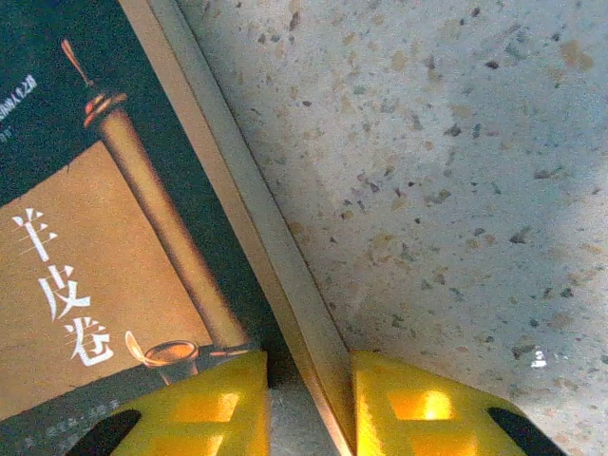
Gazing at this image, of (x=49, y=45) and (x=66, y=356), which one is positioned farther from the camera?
(x=66, y=356)

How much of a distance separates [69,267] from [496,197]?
109 millimetres

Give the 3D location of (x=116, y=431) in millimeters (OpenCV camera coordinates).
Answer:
(-30, 31, 58)

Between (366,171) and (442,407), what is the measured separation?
4.8 cm

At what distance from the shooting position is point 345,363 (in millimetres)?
91

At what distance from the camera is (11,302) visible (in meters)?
0.112

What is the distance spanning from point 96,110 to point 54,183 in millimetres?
26

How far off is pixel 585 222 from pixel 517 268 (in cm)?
1.4

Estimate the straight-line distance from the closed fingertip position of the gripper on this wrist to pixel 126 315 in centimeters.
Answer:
5.3

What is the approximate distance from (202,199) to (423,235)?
0.158ft

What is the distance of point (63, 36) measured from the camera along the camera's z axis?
82 mm

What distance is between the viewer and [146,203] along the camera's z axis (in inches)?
3.49

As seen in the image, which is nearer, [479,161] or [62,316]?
[479,161]

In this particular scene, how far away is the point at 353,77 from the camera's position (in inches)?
2.88

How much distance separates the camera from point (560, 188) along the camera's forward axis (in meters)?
0.065

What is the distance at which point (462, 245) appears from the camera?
0.249 ft

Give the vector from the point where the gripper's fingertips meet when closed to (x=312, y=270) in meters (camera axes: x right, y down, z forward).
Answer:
(0.000, -0.025, 0.001)

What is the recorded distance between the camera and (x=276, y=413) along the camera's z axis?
95mm

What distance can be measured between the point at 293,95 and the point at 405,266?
4.5cm

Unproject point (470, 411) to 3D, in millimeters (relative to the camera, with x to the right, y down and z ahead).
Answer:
(28, 30, 62)

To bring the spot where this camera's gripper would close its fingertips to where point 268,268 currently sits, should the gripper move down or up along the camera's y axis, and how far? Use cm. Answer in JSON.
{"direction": "up", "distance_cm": 2.7}

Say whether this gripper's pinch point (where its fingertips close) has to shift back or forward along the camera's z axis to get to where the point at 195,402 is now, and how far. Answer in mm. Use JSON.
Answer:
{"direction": "back", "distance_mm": 22}

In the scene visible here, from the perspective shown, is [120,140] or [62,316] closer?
[120,140]

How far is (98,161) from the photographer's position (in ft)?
0.294

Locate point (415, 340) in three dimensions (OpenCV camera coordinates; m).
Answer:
(0.026, 0.026, 0.088)
